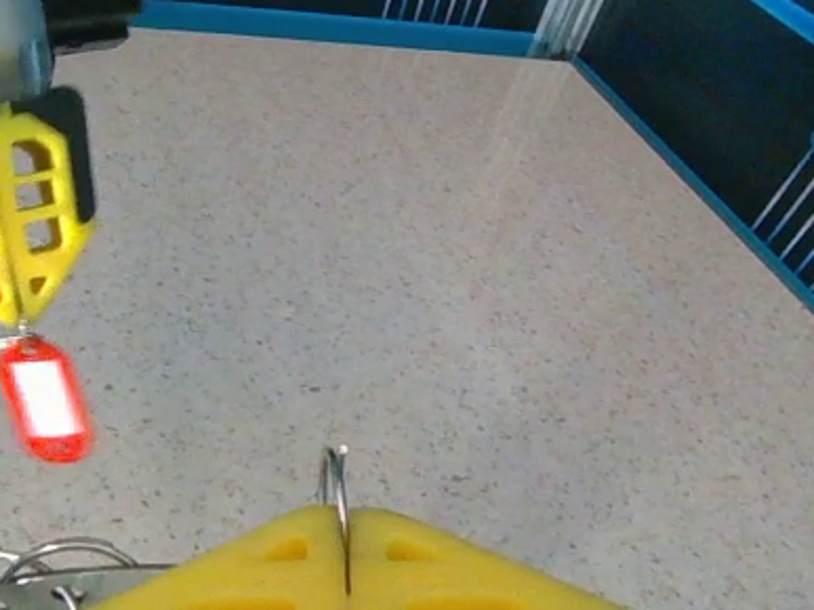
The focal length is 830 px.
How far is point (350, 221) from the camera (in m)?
0.556
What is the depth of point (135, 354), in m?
0.423
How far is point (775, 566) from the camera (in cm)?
41.8
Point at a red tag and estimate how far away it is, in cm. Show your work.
Location: (36, 381)
Opposite edges: (12, 412), (78, 389)
Apparent size = sqrt((78 - 12)^2 + (412 - 389)^2) = 70 px
True size ≈ 2.1 cm
Distance = focal length * true size / apparent size = 830 * 2.1 / 70 = 24.9 cm
